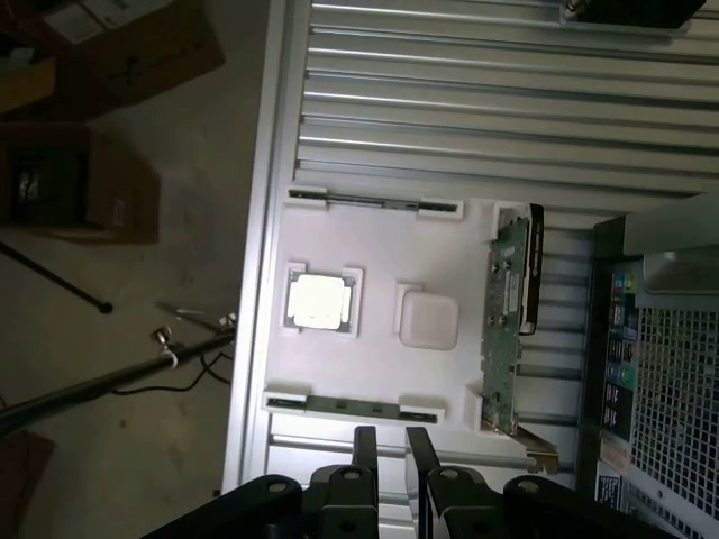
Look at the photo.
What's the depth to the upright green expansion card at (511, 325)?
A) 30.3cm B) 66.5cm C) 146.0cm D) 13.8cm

A

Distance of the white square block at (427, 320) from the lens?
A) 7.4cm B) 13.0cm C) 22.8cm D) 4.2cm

C

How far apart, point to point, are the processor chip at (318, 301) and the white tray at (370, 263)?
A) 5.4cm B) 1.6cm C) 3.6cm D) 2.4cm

A

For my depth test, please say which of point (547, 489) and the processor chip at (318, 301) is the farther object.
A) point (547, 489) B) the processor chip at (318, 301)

B

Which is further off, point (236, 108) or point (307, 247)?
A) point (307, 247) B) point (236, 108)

B

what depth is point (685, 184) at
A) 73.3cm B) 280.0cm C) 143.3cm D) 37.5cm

D

